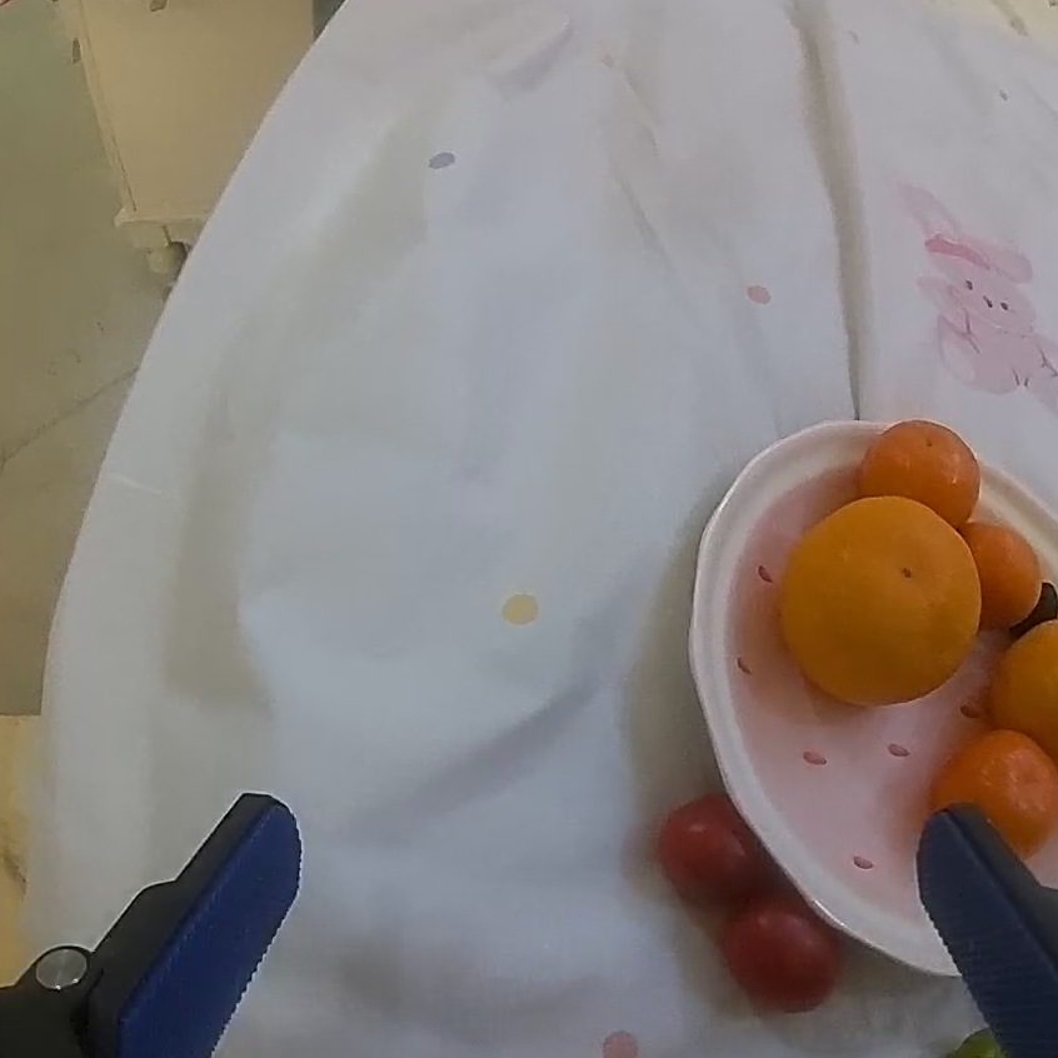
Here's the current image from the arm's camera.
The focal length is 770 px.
[request] Estimate the distance from the camera to the cherry tomato at 715,862. [cm] Answer in a sentence.
[reply] It's about 19.1 centimeters away.
[request] The cherry tomato at 715,862: how wide? [cm] Tell me briefly.
[reply] Probably around 2.5 centimeters.
[request] How far is the red tomato at 778,947 from where the picture was taken? [cm] Answer in a sentence.
[reply] That's 18.0 centimeters.
